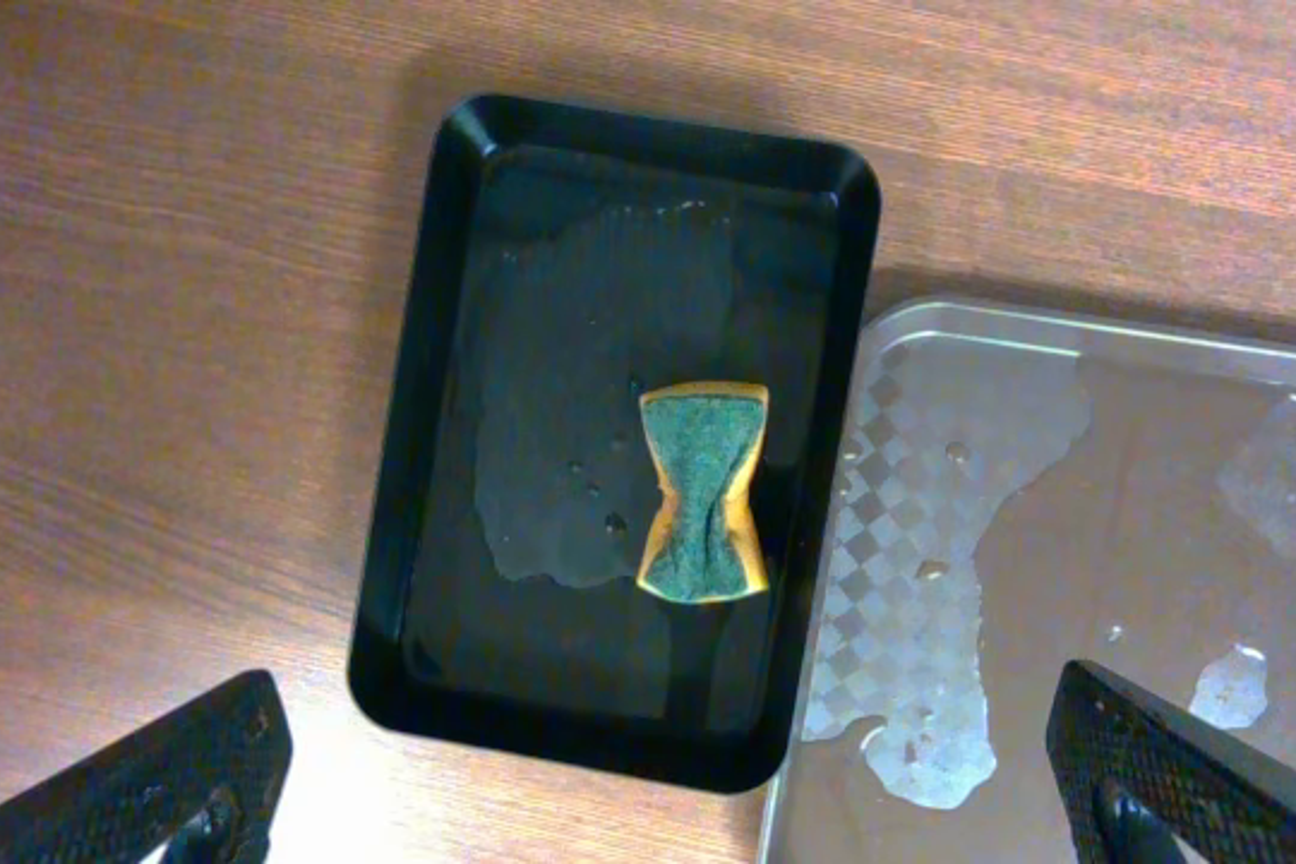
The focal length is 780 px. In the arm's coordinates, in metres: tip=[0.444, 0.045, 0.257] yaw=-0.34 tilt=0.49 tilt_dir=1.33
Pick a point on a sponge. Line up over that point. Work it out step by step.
Sponge: at (702, 490)
Going straight down, the gripper lands at: (699, 530)
Gap right in the image ~ 0.001 m
Gap up in the image ~ 0.016 m
Image right, in the arm's axes = (cos(yaw), sin(yaw)) = (cos(-0.34), sin(-0.34)) = (0.943, -0.333)
Image up, in the arm's axes = (-sin(yaw), cos(yaw)) = (0.333, 0.943)
Move = gap right * image right + gap up * image up = 0.001 * (0.943, -0.333) + 0.016 * (0.333, 0.943) = (0.006, 0.015) m
Target = tip + move = (0.444, 0.045) + (0.006, 0.015) = (0.450, 0.060) m
Distance to move = sqrt(0.006**2 + 0.015**2) = 0.016 m
Lined up before the move (within 0.02 m)? 0.016 < 0.02, so yes
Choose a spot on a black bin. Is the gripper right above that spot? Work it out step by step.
Black bin: at (421, 483)
Going straight down, the gripper lands at: (699, 530)
Gap right in the image ~ -0.128 m
Gap up in the image ~ 0.017 m
Image right, in the arm's axes = (cos(yaw), sin(yaw)) = (cos(-0.34), sin(-0.34)) = (0.943, -0.333)
Image up, in the arm's axes = (-sin(yaw), cos(yaw)) = (0.333, 0.943)
Move = gap right * image right + gap up * image up = -0.128 * (0.943, -0.333) + 0.017 * (0.333, 0.943) = (-0.115, 0.059) m
Target = tip + move = (0.444, 0.045) + (-0.115, 0.059) = (0.329, 0.104) m
Distance to move = sqrt((-0.115)**2 + 0.059**2) = 0.129 m
Lined up (within 0.02 m)? 0.129 >= 0.02, so no
